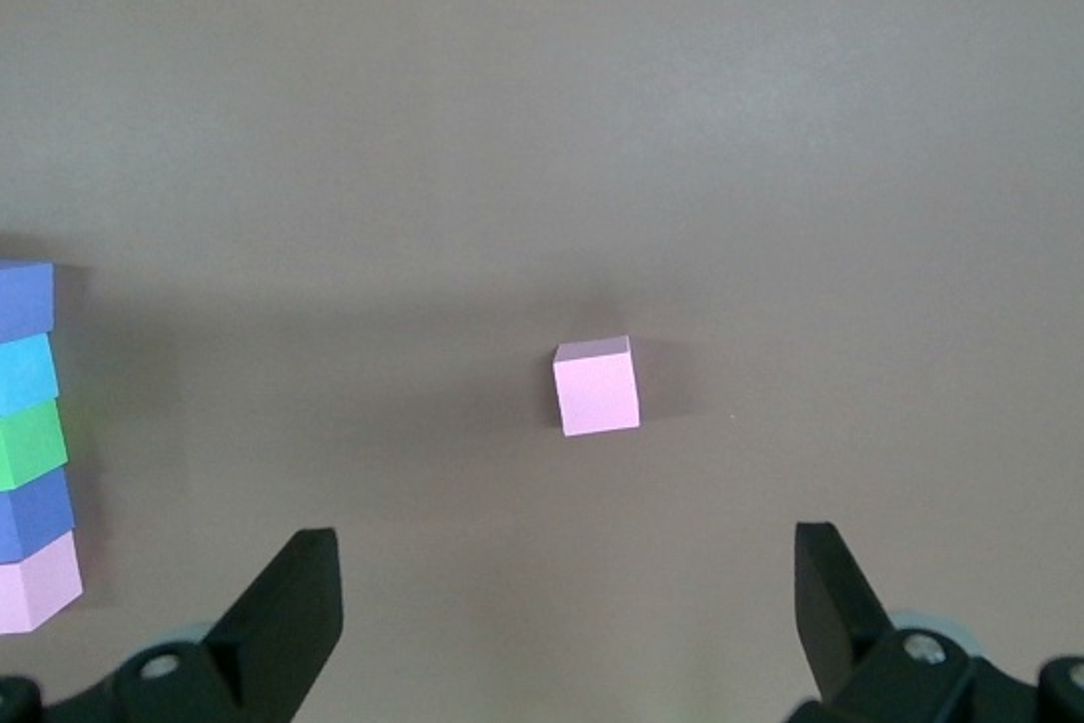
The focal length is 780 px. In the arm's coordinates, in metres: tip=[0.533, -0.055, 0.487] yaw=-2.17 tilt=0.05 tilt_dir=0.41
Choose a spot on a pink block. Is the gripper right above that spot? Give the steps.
Pink block: at (595, 378)
Going straight down, the gripper lands at: (625, 274)
Offset right in the picture ≈ -0.021 m
Offset up in the picture ≈ -0.075 m
Picture right, in the arm's axes = (cos(yaw), sin(yaw)) = (cos(-2.17), sin(-2.17)) = (-0.564, -0.826)
Picture up, in the arm's axes = (-sin(yaw), cos(yaw)) = (0.826, -0.564)
Move = offset right * picture right + offset up * picture up = -0.021 * (-0.564, -0.826) + (-0.075) * (0.826, -0.564) = (-0.050, 0.060) m
Goal = tip + move = (0.533, -0.055) + (-0.050, 0.060) = (0.483, 0.005) m
Length of the move = sqrt((-0.050)^2 + 0.060^2) = 0.078 m
Lined up (within 0.02 m)? 0.078 >= 0.02, so no
